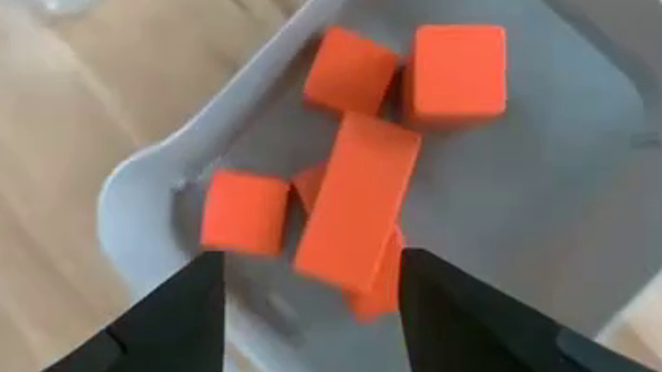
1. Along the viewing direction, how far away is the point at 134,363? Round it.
The depth is 6 centimetres.
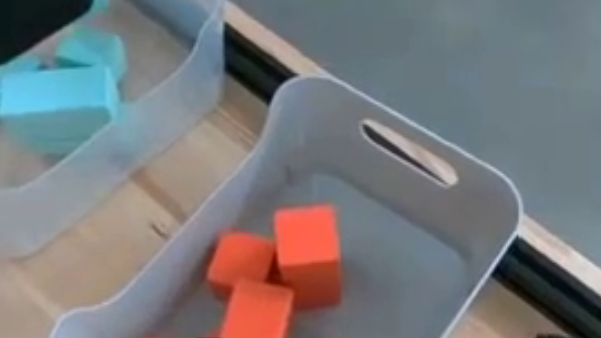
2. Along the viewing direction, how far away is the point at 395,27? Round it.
The depth is 172 centimetres.
